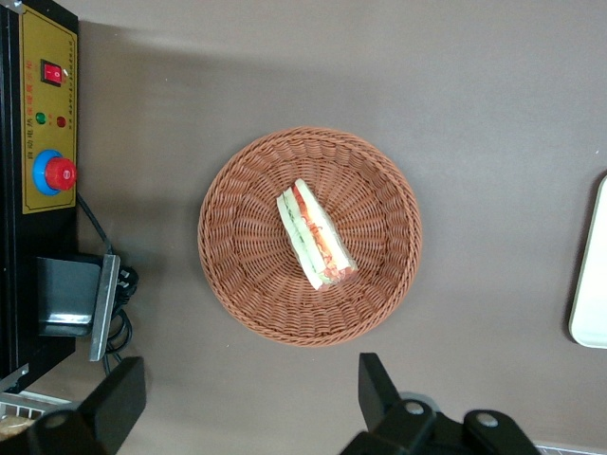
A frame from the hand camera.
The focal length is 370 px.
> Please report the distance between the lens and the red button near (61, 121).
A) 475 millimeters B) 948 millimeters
A) 475 millimeters
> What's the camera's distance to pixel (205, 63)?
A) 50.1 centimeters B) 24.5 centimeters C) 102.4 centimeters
A) 50.1 centimeters
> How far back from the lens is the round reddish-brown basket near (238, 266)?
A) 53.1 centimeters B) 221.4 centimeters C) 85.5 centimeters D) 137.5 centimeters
A) 53.1 centimeters
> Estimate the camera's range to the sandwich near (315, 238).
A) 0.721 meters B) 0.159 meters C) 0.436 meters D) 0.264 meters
C) 0.436 meters
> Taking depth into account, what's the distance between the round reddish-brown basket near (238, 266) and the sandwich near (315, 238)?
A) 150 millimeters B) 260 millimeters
A) 150 millimeters
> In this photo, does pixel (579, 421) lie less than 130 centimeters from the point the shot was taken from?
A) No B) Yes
B) Yes
